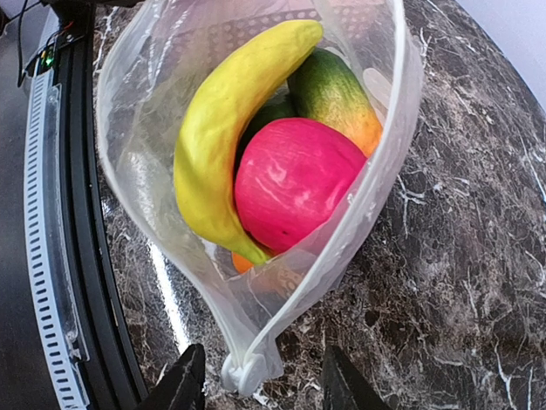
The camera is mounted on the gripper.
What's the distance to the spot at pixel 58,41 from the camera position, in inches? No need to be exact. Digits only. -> 15
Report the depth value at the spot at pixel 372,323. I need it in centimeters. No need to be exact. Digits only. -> 27
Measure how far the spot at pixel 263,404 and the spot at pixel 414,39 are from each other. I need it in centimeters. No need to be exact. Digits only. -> 53
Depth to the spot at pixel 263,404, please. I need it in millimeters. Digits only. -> 247
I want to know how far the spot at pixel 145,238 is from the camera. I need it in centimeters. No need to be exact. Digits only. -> 30
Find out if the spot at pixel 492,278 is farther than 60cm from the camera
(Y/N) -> N.
